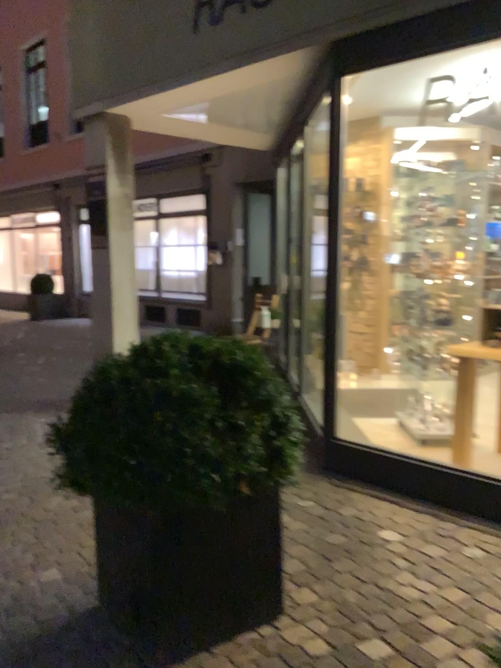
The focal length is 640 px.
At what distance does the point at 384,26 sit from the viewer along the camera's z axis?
127 inches

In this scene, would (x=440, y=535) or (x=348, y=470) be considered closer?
(x=440, y=535)

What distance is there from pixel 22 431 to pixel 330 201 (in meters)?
2.87

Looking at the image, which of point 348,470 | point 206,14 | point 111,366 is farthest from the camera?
point 206,14

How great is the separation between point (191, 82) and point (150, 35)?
56 cm

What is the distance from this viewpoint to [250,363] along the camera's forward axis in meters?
2.11

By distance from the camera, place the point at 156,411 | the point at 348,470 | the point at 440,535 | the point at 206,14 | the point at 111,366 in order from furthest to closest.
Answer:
the point at 206,14
the point at 348,470
the point at 440,535
the point at 111,366
the point at 156,411

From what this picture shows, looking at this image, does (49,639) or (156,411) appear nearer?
(156,411)

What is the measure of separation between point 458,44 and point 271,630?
105 inches

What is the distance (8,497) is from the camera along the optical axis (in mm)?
3428

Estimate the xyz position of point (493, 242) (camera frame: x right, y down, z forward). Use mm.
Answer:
(1492, -561, 3948)

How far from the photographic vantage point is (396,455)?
3386mm

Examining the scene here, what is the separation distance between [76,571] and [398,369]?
270 centimetres

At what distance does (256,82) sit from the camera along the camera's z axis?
4.15m

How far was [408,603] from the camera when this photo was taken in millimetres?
2304

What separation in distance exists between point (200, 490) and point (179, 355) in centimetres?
46

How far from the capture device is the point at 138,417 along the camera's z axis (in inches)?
73.7

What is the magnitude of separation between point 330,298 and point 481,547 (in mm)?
1501

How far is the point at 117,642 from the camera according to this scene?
2.08 meters

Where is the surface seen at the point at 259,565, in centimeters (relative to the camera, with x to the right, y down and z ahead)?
(3, 79, 217)

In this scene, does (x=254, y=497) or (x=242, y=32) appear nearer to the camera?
(x=254, y=497)

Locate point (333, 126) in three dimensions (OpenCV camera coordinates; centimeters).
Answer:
(46, -113, 352)

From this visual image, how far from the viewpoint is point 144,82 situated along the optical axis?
4588mm
